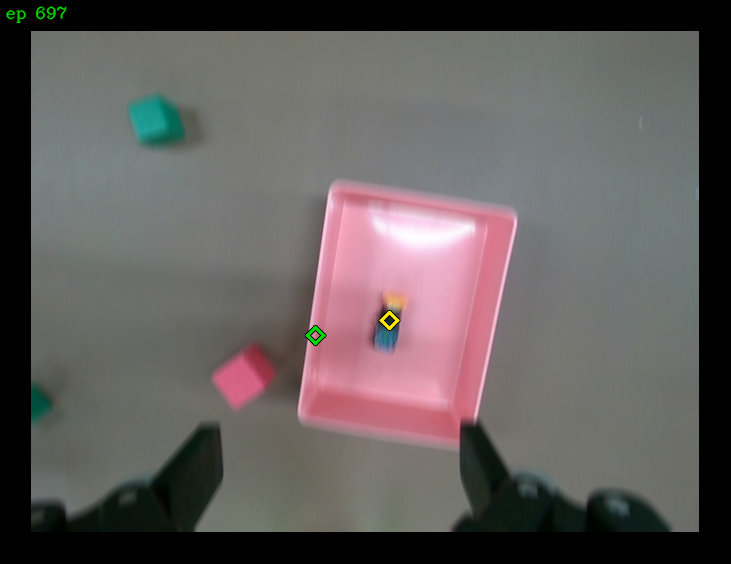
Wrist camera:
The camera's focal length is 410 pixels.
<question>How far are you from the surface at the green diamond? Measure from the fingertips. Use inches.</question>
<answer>16.1 inches.</answer>
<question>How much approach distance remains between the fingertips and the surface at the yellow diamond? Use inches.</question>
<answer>16.8 inches.</answer>
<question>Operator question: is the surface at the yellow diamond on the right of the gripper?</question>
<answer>Yes.</answer>
